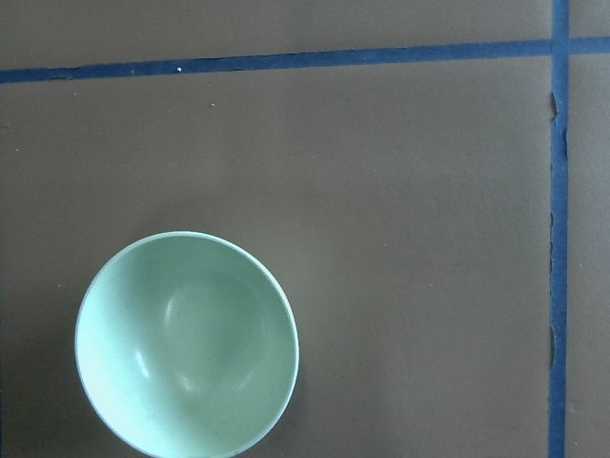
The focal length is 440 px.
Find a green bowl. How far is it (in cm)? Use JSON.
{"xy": [187, 343], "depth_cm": 30.1}
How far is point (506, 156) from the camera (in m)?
0.29
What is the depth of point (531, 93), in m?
0.28
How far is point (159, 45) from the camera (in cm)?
31.2
